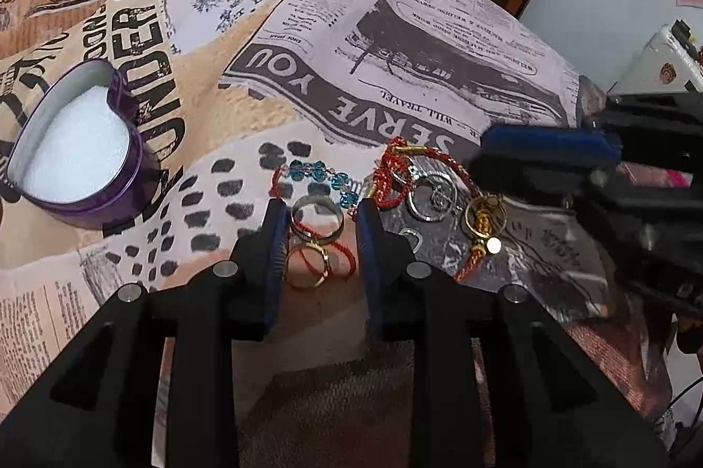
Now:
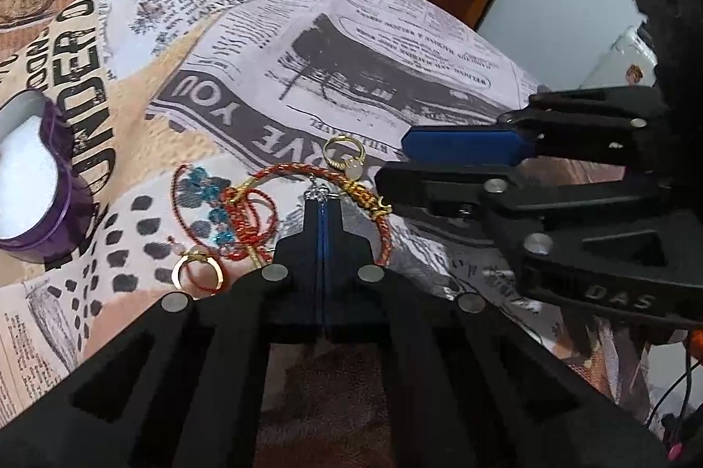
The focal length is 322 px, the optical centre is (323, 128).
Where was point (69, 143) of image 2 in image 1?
[134, 112]
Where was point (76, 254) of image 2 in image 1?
[139, 220]
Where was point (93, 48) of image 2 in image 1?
[155, 24]
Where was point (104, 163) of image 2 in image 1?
[171, 131]
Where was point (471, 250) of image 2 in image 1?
[527, 214]
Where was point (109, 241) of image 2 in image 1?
[186, 203]
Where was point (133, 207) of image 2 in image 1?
[214, 170]
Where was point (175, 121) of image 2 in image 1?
[253, 90]
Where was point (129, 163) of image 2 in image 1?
[205, 129]
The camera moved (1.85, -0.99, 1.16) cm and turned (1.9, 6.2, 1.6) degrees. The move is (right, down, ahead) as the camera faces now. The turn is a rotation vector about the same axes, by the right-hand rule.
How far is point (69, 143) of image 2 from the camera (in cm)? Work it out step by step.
Match in image 1: (134, 112)
Lens distortion: too large to triangulate
Depth by eye ≈ 15.4 cm
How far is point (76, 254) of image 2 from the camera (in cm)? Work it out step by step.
Match in image 1: (139, 220)
Lens distortion: too large to triangulate
Depth by eye ≈ 12.3 cm
